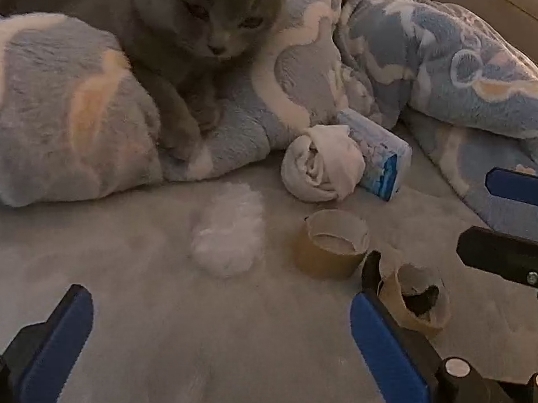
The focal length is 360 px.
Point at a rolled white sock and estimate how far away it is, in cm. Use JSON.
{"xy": [322, 163], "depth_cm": 23.7}
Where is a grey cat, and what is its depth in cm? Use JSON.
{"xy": [164, 6], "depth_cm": 19.1}
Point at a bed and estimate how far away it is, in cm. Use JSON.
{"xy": [164, 391], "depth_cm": 13.2}
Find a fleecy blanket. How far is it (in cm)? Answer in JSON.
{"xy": [427, 58], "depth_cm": 31.2}
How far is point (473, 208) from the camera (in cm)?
30.1
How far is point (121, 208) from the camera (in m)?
0.214
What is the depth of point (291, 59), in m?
0.265
